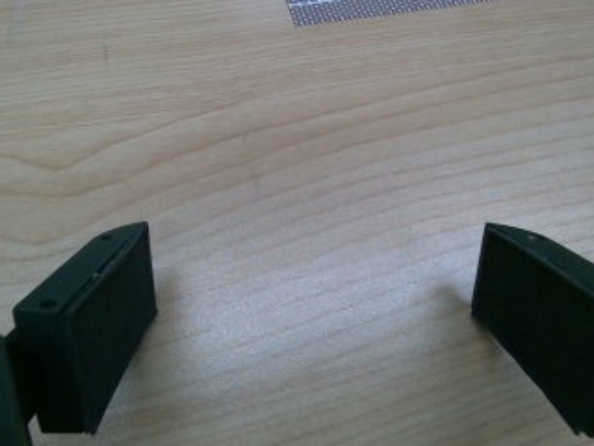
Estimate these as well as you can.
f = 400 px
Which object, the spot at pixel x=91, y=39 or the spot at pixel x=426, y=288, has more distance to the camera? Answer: The spot at pixel x=91, y=39 is more distant.
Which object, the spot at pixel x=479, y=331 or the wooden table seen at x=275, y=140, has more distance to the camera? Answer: The wooden table seen at x=275, y=140 is more distant.
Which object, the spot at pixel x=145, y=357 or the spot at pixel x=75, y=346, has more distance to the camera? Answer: The spot at pixel x=145, y=357 is more distant.
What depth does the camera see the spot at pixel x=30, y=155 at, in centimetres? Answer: Estimated at 12.1 centimeters.
